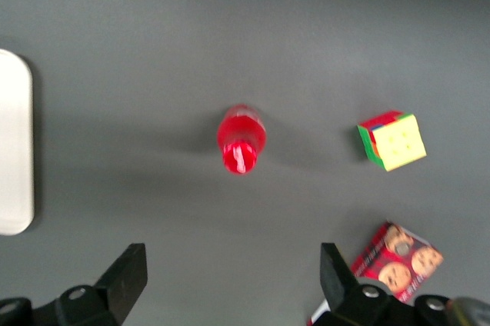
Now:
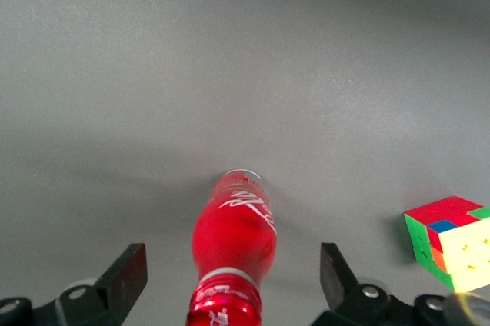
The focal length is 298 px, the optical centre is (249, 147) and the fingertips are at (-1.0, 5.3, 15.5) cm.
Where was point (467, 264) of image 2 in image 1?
[392, 150]
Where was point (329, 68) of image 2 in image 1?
[298, 25]
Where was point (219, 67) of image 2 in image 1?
[220, 31]
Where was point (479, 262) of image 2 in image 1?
[400, 148]
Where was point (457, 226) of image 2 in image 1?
[384, 126]
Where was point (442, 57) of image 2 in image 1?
[378, 10]
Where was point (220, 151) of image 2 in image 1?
[226, 92]
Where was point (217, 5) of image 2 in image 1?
out of view
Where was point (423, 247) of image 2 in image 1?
[369, 146]
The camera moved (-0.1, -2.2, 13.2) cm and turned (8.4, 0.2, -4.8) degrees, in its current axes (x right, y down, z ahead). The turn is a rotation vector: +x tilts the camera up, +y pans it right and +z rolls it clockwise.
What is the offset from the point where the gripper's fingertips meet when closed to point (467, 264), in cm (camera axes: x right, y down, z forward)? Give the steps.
Same point in image 1: (392, 150)
Lens distortion: small
Without the rotation = (392, 150) rotated by (-8.4, -0.2, 4.8) degrees = (390, 206)
Parallax in x = 390 - 467 = -77 px
Pixels from centre = 390 - 249 = 141 px
Depth = (focal length × move right - pixels from centre × move ahead) / parallax = (298 × (-0.1) - 141 × 13.2) / (-77) = (-29.8 - 1861.2) / (-77) = -1891 / (-77) = 24.6 cm
Right of the camera ≈ 18.3 cm
Down from the camera ≈ 9.8 cm
From the fingertips = (right, down, depth) - fingertips = (18.3, 9.8, 24.6) - (-1.0, 5.3, 15.5) = (19.3, 4.5, 9.1) cm
If I closed now, would that point be between the fingertips? no
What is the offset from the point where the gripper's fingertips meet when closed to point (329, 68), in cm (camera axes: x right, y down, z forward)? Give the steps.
Same point in image 1: (298, 25)
Lens distortion: small
Without the rotation = (298, 25) rotated by (-8.4, -0.2, 4.8) degrees = (303, 78)
Parallax in x = 303 - 329 = -26 px
Pixels from centre = 303 - 249 = 54 px
Depth = (focal length × move right - pixels from centre × move ahead) / parallax = (298 × (-0.1) - 54 × 13.2) / (-26) = (-29.8 - 712.8) / (-26) = -742.6 / (-26) = 28.6 cm
Right of the camera ≈ 7.8 cm
Down from the camera ≈ -7.7 cm
From the fingertips = (right, down, depth) - fingertips = (7.8, -7.7, 28.6) - (-1.0, 5.3, 15.5) = (8.8, -13.0, 13.1) cm
If I closed now, would that point be between the fingertips? no
